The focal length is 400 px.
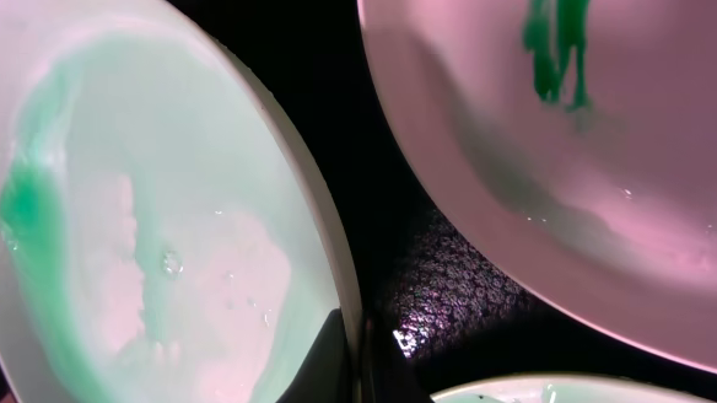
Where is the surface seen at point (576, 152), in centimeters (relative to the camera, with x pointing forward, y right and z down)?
(10.9, 5.9, -1.3)

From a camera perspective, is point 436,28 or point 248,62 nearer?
point 436,28

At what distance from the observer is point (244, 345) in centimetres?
11.2

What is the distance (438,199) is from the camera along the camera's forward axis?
11.3 centimetres

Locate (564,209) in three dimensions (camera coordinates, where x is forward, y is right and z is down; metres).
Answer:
(0.114, 0.058, 0.002)

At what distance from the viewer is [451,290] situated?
133 mm

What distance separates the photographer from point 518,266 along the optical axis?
0.117 meters

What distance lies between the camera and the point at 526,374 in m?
0.126

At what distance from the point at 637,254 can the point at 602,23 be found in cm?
6.2

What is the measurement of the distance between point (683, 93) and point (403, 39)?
7.0 cm

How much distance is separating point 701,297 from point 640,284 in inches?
0.54

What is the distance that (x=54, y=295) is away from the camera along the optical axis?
138 mm

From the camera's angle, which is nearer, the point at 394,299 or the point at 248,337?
the point at 248,337

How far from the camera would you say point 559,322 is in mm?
125

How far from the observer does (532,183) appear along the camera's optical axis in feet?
0.377

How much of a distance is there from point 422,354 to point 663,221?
0.083 m
